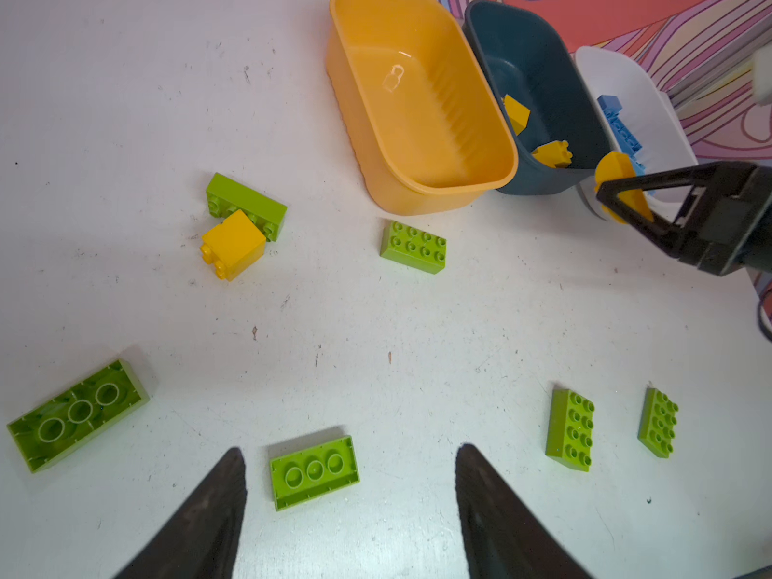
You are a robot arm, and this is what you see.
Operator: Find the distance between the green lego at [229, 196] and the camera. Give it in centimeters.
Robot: around 26.6 cm
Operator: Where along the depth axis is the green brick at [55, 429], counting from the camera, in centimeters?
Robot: around 20.0 cm
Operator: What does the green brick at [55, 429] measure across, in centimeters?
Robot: around 3.3 cm
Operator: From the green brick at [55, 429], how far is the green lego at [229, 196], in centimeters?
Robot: around 18.5 cm
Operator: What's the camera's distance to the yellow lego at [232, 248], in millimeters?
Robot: around 254 mm
